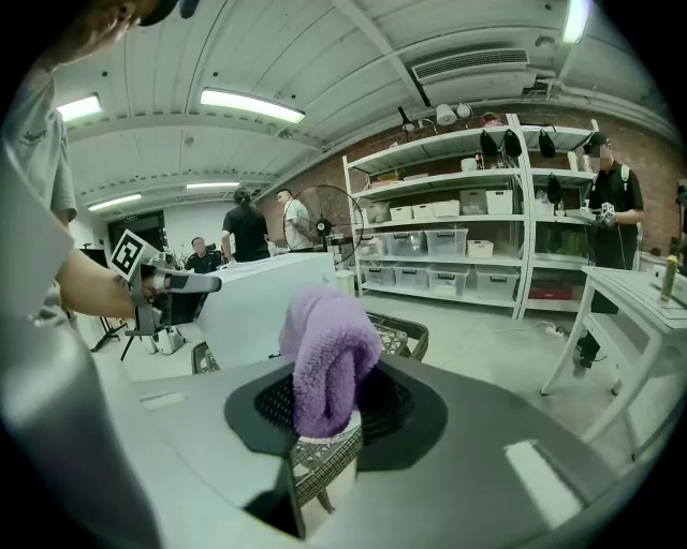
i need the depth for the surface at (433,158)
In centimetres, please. 167.8 centimetres
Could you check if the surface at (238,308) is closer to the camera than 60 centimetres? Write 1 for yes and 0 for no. 1
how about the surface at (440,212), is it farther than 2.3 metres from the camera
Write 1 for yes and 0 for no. 0
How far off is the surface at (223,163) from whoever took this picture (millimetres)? 2573 millimetres
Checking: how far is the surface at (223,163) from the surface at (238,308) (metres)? 3.946 metres
